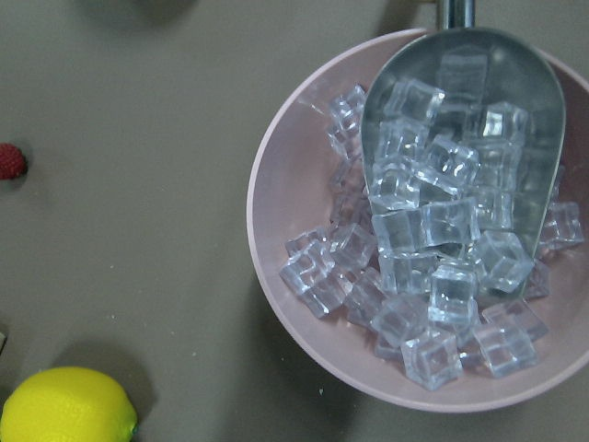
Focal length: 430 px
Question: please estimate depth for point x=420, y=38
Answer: 219 mm

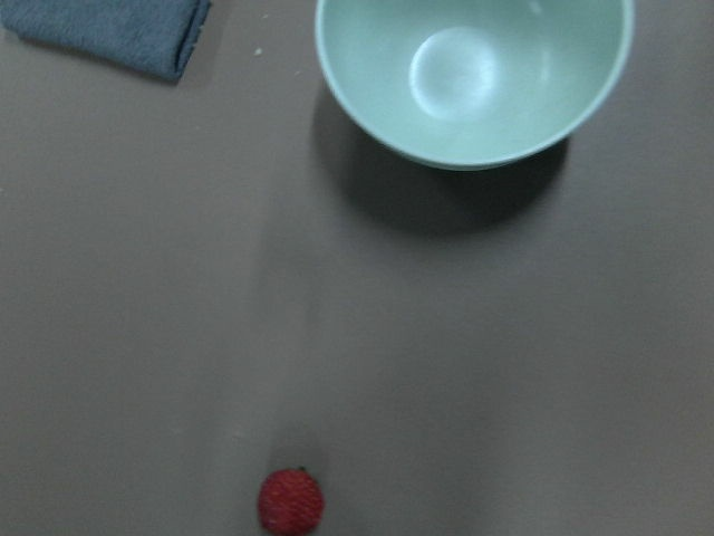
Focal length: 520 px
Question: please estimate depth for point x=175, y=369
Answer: 276 mm

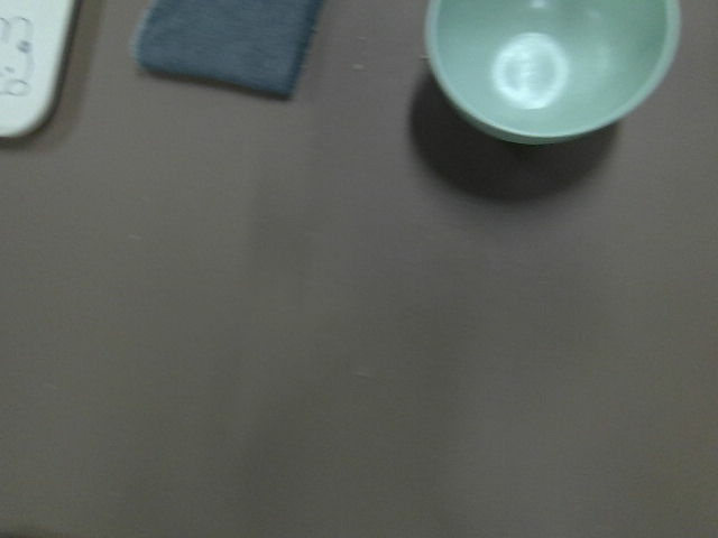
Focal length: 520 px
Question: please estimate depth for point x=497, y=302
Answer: 325 mm

